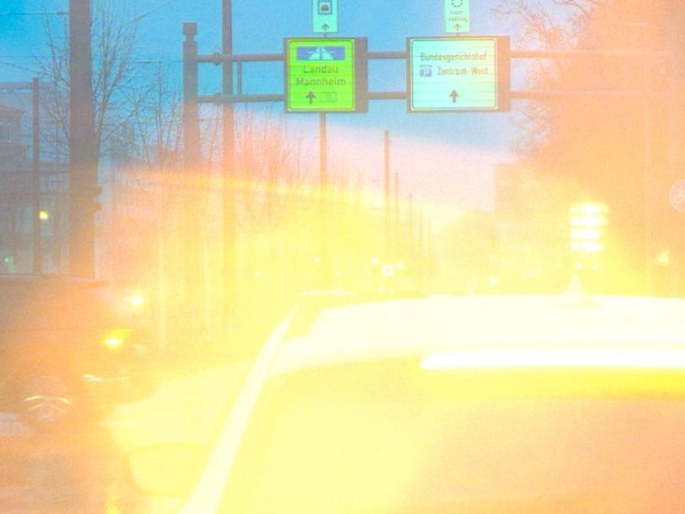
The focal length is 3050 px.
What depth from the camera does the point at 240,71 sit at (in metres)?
69.4

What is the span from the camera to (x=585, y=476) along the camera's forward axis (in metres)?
4.89

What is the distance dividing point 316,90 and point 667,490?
64.5 meters

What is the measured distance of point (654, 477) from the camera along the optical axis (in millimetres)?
4860

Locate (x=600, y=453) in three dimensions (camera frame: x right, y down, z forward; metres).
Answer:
(0.42, 0.32, 4.89)

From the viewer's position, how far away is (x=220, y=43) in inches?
2742

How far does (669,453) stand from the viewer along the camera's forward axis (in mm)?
4897

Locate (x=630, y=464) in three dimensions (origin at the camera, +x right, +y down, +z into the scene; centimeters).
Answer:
(46, 33, 488)

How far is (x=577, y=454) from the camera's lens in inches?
194

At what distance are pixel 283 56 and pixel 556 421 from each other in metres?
64.8

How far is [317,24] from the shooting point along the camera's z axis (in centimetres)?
6938

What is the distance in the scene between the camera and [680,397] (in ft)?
15.9

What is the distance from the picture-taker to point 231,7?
227ft

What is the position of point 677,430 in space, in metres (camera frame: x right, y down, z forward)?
(0.53, 0.28, 4.84)
